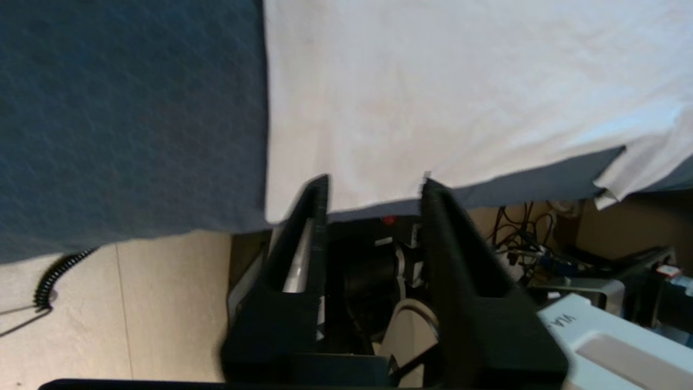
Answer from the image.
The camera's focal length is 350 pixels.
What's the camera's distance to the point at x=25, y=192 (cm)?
13.6 centimeters
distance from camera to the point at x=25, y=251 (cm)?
16.6 centimeters
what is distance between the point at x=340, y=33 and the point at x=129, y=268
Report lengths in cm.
71.2 centimeters
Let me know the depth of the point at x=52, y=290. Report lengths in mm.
633 millimeters
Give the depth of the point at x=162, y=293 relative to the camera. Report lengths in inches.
29.1 inches
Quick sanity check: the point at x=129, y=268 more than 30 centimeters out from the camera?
Yes
